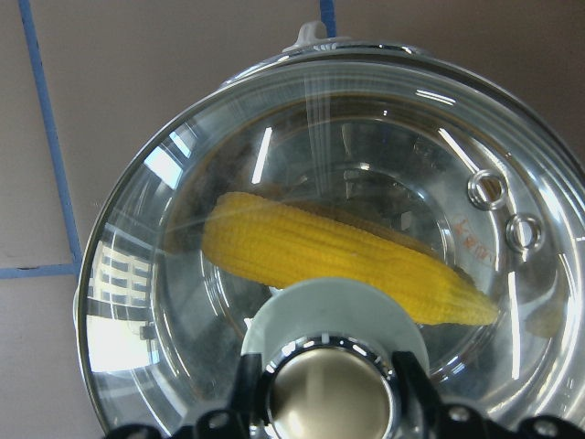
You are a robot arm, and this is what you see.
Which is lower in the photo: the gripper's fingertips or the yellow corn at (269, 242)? The gripper's fingertips are lower in the photo.
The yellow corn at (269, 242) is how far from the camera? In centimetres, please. 24.0 centimeters or so.
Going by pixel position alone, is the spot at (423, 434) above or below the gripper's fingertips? The spot at (423, 434) appears below the gripper's fingertips in the camera image.
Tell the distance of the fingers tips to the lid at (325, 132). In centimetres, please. approx 12.9 centimeters
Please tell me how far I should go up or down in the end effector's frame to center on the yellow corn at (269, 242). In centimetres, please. Go 3.8 centimeters up.
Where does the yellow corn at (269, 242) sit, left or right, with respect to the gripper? Left, I think.
